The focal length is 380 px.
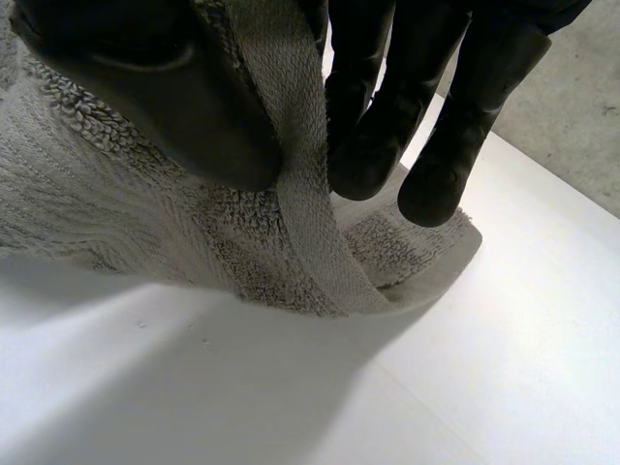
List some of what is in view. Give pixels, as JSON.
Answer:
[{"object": "towel", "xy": [116, 214]}]

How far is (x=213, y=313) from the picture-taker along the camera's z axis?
16.0cm

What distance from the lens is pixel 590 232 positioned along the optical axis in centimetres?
44.8

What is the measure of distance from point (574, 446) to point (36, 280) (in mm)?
261

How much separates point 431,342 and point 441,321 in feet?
0.065

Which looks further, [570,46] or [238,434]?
[570,46]

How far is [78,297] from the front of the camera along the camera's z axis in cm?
14.3

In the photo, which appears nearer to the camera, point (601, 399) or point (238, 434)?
point (238, 434)

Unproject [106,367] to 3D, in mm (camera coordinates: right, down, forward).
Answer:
(-70, 48, 132)

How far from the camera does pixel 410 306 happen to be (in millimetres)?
213

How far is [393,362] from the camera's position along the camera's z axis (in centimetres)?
18.4

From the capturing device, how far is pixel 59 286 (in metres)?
0.144

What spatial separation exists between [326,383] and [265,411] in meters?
0.030

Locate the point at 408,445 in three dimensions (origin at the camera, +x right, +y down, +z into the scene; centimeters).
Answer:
(4.2, 8.9, 15.7)

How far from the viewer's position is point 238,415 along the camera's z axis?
0.455 ft

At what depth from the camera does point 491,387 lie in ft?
0.652

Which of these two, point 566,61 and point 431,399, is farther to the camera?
point 566,61

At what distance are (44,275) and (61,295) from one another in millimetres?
11
